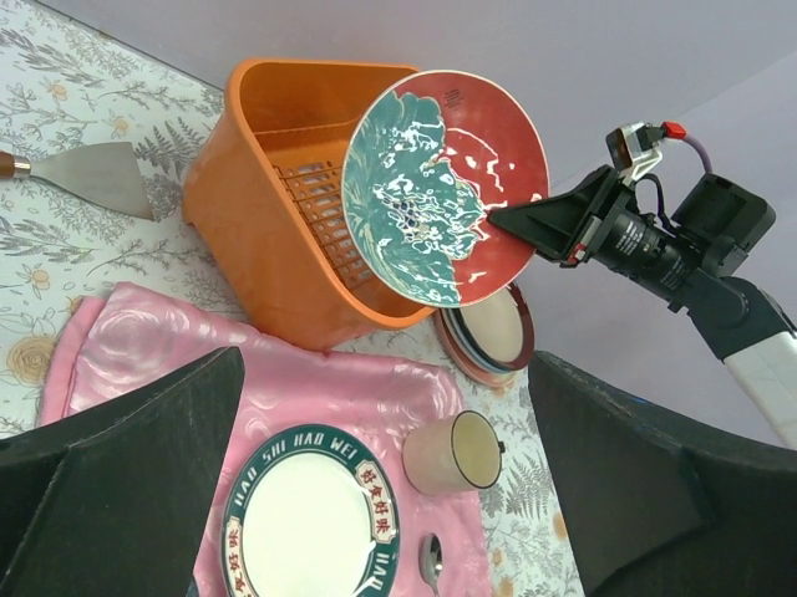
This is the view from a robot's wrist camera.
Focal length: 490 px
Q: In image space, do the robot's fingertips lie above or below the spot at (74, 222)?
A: Below
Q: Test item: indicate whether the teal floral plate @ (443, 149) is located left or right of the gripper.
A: Right
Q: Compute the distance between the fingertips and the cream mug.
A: Roughly 415 millimetres
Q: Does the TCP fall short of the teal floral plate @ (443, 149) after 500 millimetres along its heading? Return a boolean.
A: False
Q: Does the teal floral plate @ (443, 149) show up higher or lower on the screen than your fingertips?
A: Higher
